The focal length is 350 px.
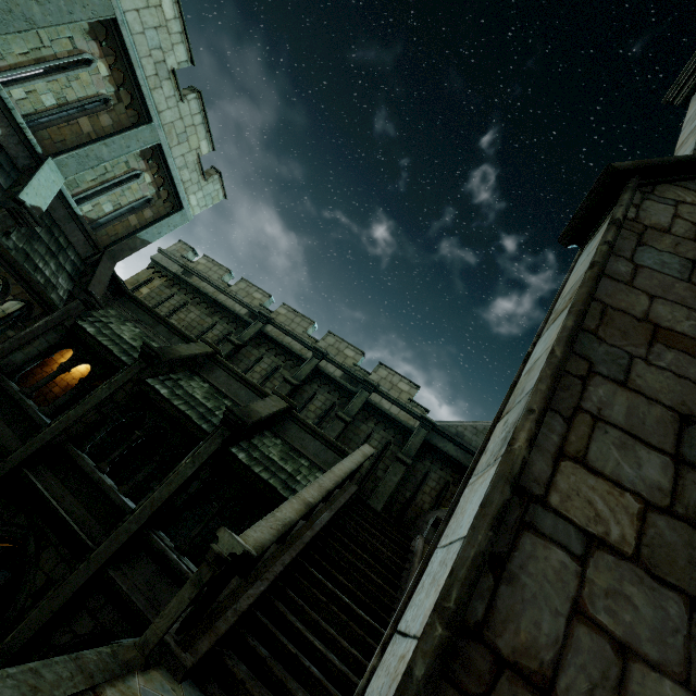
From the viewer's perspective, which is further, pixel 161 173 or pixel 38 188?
pixel 161 173

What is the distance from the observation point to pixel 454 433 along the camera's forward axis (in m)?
14.8

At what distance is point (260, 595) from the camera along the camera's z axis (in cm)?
525

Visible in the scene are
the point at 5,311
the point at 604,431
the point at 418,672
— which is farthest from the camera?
the point at 5,311

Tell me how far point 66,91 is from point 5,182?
3.04m

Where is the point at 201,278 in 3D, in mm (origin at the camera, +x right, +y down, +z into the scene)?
(-7887, -3724, 18766)

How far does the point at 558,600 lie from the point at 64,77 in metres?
14.4

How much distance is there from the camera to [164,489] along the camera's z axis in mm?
8352

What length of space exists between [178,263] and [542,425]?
68.9 ft

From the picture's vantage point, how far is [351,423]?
1477 cm

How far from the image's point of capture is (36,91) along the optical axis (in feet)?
29.9

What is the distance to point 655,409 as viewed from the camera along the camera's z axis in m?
2.04

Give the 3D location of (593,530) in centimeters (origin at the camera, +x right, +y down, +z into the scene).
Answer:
(116, 86, 164)

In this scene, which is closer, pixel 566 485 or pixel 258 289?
pixel 566 485

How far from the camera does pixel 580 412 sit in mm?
2002

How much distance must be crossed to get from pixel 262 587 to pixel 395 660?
14.7 ft

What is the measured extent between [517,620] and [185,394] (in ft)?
35.5

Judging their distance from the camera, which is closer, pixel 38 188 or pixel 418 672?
pixel 418 672

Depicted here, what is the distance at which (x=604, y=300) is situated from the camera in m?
2.56

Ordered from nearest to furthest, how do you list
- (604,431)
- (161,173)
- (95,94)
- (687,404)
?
(604,431), (687,404), (95,94), (161,173)

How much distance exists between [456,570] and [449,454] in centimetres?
1344

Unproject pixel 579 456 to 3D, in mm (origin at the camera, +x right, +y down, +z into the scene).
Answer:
(1227, 575, 1848)

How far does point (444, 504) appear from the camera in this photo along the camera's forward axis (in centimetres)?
1311
